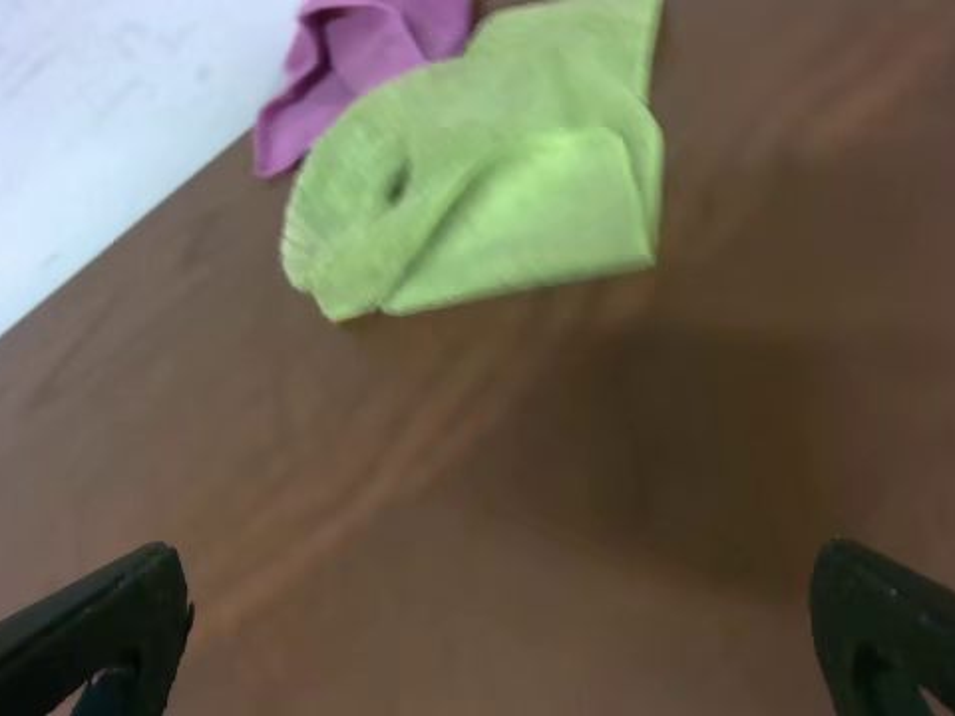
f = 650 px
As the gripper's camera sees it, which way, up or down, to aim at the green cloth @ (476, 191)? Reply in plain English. I'd say up.
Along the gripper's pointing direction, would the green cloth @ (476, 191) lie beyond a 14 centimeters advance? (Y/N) Y
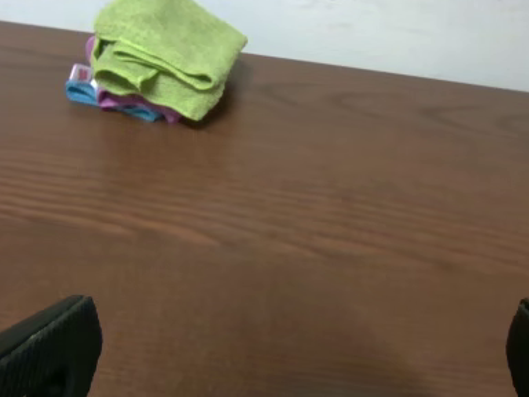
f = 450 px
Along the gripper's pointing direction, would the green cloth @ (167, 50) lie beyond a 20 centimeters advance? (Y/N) Y
